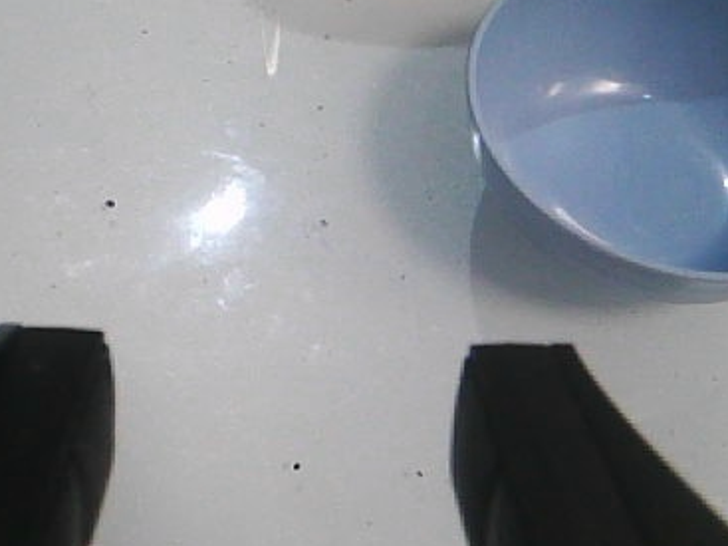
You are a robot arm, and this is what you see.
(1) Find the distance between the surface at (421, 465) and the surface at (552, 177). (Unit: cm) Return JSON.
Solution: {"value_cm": 11.8}
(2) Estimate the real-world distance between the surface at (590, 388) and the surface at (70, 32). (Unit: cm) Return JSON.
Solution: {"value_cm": 32.8}
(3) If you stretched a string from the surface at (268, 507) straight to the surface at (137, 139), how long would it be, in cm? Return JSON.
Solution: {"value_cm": 14.5}
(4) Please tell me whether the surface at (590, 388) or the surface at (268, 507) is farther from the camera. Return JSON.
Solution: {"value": "surface at (268, 507)"}
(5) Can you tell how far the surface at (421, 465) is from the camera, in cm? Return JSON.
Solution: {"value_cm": 31.0}
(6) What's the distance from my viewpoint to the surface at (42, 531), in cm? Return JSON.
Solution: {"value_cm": 8.4}
